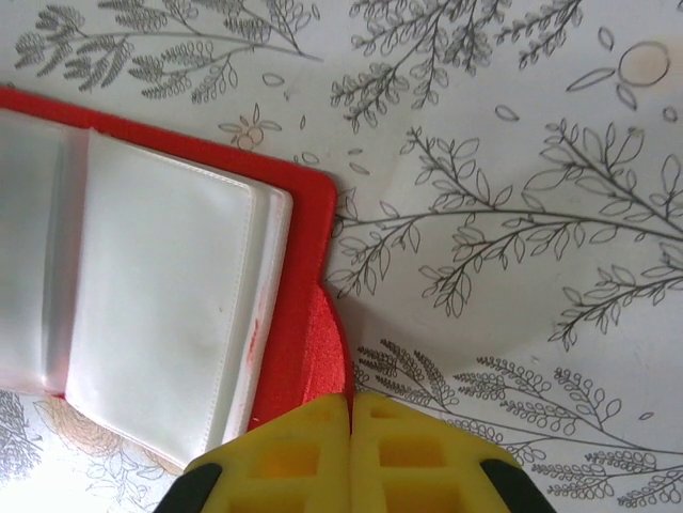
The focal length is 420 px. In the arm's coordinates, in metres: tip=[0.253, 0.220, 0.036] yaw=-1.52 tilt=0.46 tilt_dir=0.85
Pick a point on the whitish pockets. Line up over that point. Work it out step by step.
Whitish pockets: at (161, 290)
Spot straight below the gripper: (378, 373)
Error right in the image ~ -0.066 m
Error up in the image ~ 0.022 m
Image right, in the arm's axes = (cos(yaw), sin(yaw)) = (cos(-1.52), sin(-1.52)) = (0.051, -0.999)
Image up, in the arm's axes = (-sin(yaw), cos(yaw)) = (0.999, 0.051)
Move = error right * image right + error up * image up = -0.066 * (0.051, -0.999) + 0.022 * (0.999, 0.051) = (0.019, 0.067) m
Target = tip + move = (0.253, 0.220) + (0.019, 0.067) = (0.272, 0.287) m
Distance to move = sqrt(0.019**2 + 0.067**2) = 0.070 m
Lined up before moving (within 0.02 m)? 0.070 >= 0.02, so no
